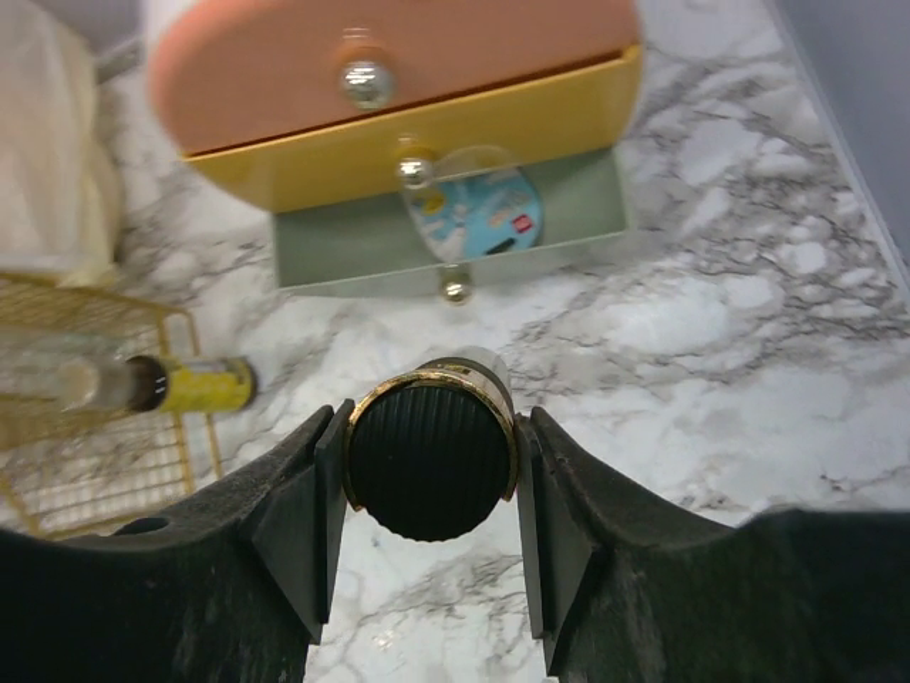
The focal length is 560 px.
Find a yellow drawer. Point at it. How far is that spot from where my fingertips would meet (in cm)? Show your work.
Where the fingertips would meet: at (437, 418), depth: about 14.9 cm
Yellow drawer: at (570, 113), depth: about 26.9 cm
Ahead = object depth - fingertip depth = 26.9 - 14.9 = 12.0 cm
Right of the fingertips: about 6.0 cm
Down from the fingertips: about -13.2 cm
Straight-line distance = sqrt(ahead^2 + right^2 + down^2) = sqrt(12.0^2 + 6.0^2 + (-13.2)^2) = 18.8 cm
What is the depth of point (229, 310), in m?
0.45
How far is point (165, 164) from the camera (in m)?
0.48
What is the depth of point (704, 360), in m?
0.38
